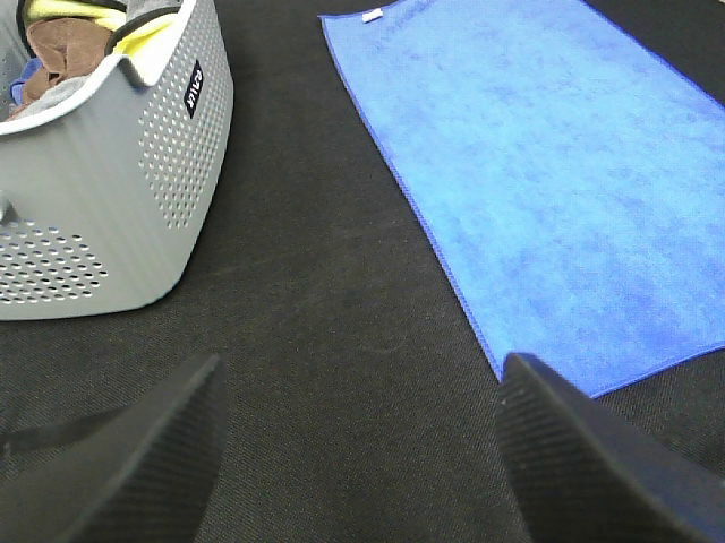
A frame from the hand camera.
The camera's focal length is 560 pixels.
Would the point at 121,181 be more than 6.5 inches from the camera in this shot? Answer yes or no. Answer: Yes.
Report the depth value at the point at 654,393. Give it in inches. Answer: 14.7
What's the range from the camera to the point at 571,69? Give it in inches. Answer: 24.2
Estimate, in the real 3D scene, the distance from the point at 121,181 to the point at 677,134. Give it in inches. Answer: 19.4
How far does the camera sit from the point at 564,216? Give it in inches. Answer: 18.9
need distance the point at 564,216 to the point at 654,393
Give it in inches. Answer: 6.5
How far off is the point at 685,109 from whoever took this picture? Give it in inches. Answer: 22.1
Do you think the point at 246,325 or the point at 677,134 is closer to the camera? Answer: point at 246,325
